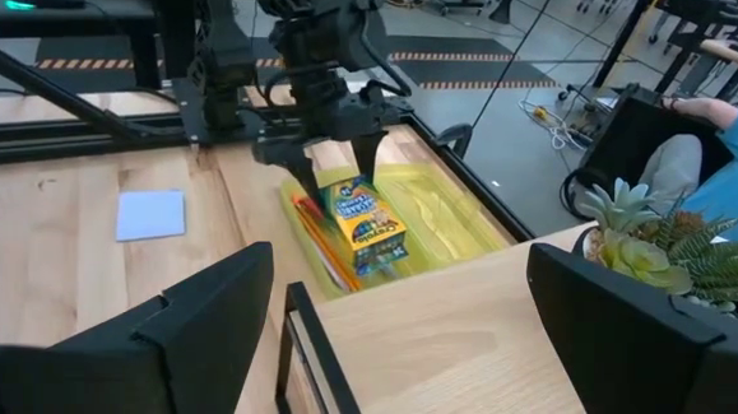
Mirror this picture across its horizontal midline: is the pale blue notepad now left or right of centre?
left
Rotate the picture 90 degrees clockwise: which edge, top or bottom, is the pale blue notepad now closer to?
top
